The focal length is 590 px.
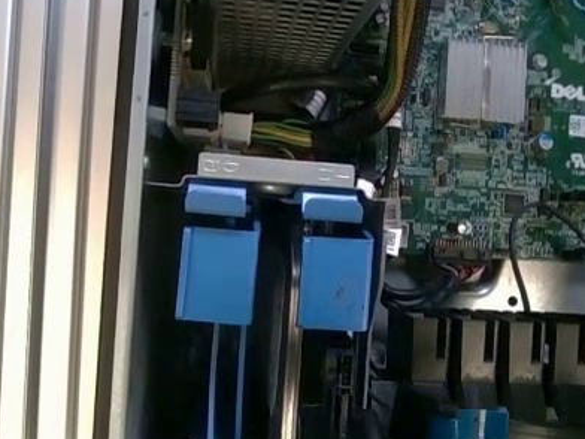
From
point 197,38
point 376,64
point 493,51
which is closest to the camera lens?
point 197,38

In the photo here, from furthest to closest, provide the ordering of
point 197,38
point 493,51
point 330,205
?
point 493,51 → point 197,38 → point 330,205

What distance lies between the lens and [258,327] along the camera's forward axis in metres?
0.194

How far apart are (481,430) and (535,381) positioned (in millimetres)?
38

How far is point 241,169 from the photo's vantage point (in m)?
0.162

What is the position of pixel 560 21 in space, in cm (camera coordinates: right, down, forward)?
(14.5, -10.7, 31.3)

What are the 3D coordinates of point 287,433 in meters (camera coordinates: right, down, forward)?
(-0.001, 0.062, 0.172)

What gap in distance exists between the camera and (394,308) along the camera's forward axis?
253mm

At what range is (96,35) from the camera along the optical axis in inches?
12.19

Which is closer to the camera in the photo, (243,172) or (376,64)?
(243,172)

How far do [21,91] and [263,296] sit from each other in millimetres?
199

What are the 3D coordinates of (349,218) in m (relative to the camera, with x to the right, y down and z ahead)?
(0.016, 0.000, 0.162)

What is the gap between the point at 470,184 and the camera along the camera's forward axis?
0.309 m

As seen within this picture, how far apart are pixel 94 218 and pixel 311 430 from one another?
19.0 cm

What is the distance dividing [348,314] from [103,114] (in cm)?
20.4

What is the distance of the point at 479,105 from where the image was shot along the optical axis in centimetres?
29.9

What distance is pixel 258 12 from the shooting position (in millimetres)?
190

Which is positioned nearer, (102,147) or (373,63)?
(373,63)

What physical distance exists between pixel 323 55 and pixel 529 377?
0.155 meters

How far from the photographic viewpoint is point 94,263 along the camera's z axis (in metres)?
0.313

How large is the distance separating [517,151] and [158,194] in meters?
0.221

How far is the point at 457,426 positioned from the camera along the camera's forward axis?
0.214 meters
